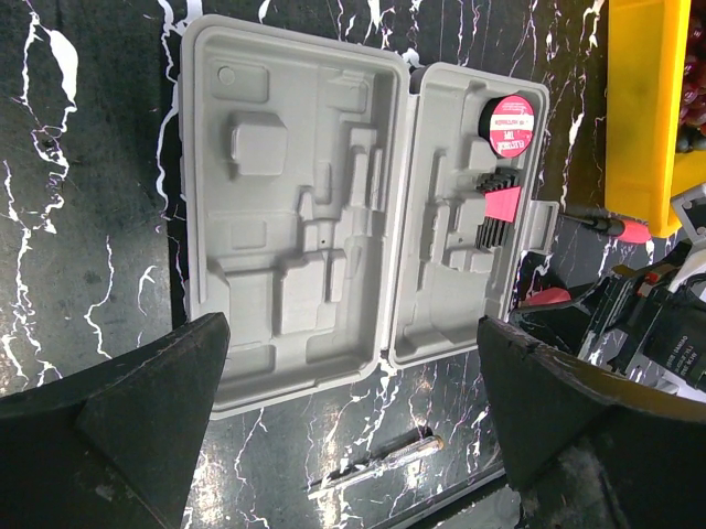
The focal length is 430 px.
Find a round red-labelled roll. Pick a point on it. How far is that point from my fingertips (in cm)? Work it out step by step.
Where the fingertips would meet: pixel (349, 324), depth ≈ 14.9 cm
Round red-labelled roll: pixel (511, 119), depth ≈ 29.8 cm
Ahead = object depth - fingertip depth = 29.8 - 14.9 = 14.9 cm
Right of the fingertips ≈ 11.1 cm
Down from the fingertips ≈ -12.3 cm
Straight-line distance = sqrt(ahead^2 + right^2 + down^2) = sqrt(14.9^2 + 11.1^2 + (-12.3)^2) = 22.3 cm
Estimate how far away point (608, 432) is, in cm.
7.2
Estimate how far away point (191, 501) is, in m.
0.28
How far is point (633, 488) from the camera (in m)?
0.07
